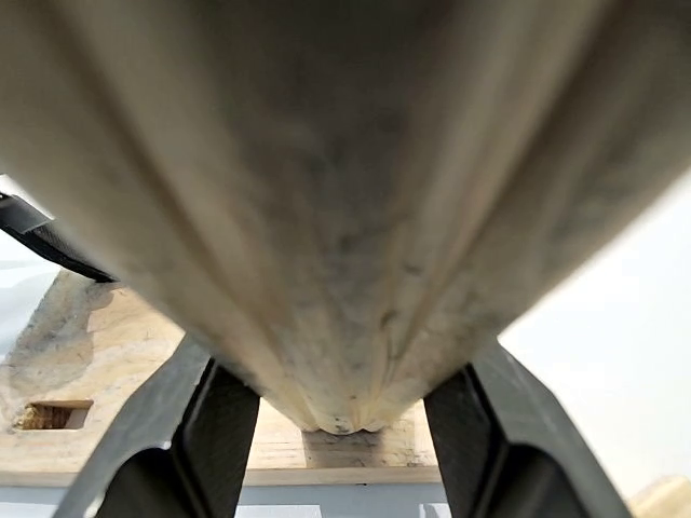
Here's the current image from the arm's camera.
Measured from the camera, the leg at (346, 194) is 1.6 in away.
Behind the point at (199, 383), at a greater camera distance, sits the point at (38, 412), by 3.7 in.
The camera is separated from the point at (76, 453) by 5.2 in.
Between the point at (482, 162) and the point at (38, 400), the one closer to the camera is the point at (482, 162).
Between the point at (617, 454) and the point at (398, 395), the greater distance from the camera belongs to the point at (617, 454).
